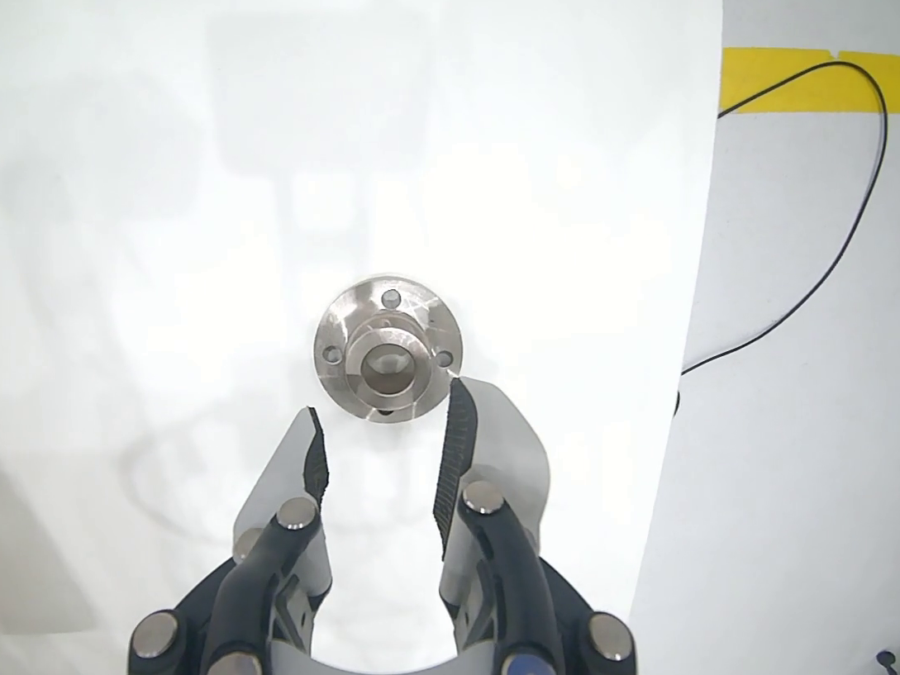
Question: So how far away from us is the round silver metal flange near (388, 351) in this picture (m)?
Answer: 0.138 metres

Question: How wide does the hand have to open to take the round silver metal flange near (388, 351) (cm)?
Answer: 5.3 centimetres

